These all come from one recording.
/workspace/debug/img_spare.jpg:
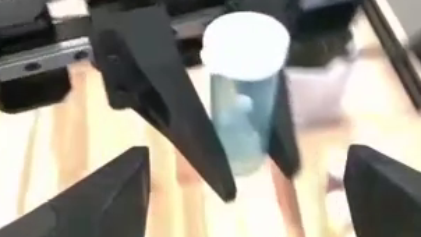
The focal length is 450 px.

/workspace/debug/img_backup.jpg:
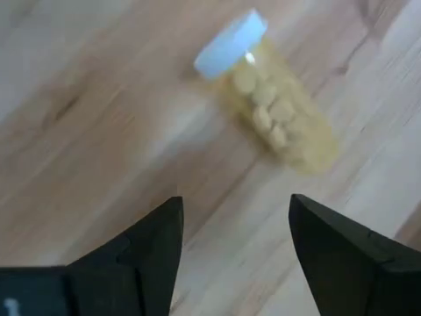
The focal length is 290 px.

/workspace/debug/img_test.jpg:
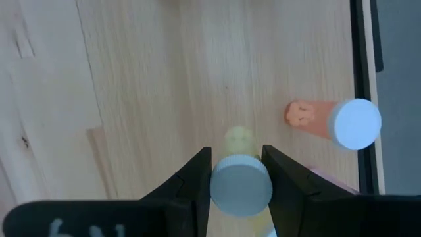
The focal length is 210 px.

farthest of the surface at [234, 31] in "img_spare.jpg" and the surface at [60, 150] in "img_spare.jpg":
the surface at [60, 150] in "img_spare.jpg"
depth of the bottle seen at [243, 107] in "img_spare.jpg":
0.15 m
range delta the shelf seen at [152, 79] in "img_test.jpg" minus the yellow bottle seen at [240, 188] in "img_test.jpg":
0.07 m
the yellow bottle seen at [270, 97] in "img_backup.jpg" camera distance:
0.11 m
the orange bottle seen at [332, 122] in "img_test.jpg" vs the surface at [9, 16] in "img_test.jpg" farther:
the surface at [9, 16] in "img_test.jpg"
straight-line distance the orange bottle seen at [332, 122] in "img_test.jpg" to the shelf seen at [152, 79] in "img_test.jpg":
0.12 m
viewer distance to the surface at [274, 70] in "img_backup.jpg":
0.12 m
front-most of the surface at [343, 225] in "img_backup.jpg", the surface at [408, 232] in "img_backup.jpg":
the surface at [343, 225] in "img_backup.jpg"
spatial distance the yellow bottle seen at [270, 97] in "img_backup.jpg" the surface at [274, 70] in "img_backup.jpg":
0.01 m
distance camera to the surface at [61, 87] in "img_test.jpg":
0.19 m
